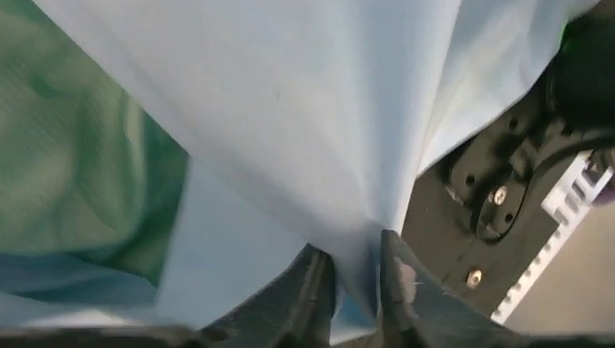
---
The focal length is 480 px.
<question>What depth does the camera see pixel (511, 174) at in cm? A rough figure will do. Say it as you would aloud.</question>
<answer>twenty-six centimetres</answer>
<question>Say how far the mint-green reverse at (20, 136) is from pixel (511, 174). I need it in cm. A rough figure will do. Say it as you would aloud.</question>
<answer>twenty-three centimetres</answer>
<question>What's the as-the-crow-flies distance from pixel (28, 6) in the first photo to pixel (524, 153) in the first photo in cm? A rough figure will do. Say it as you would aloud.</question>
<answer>twenty-four centimetres</answer>
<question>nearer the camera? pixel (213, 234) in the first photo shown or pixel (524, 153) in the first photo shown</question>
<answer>pixel (213, 234) in the first photo shown</answer>
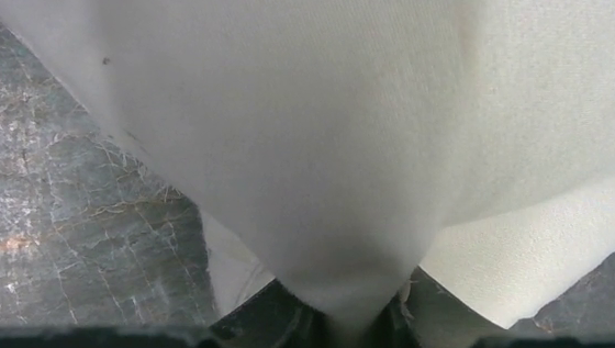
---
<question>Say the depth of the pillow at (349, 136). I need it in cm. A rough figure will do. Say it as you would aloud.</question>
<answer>thirteen centimetres</answer>
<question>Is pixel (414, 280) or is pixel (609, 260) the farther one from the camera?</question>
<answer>pixel (609, 260)</answer>
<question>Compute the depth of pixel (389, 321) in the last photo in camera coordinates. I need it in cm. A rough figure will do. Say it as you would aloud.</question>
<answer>eight centimetres</answer>
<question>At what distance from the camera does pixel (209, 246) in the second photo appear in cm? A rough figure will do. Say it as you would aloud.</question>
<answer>twenty-five centimetres</answer>
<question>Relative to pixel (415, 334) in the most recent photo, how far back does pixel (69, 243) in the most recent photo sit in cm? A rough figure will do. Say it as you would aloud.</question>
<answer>sixteen centimetres</answer>
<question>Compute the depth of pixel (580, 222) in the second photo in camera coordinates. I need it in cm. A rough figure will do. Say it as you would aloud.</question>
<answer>eighteen centimetres</answer>
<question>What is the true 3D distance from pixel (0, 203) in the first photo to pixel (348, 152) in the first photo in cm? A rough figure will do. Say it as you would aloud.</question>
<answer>thirteen centimetres</answer>
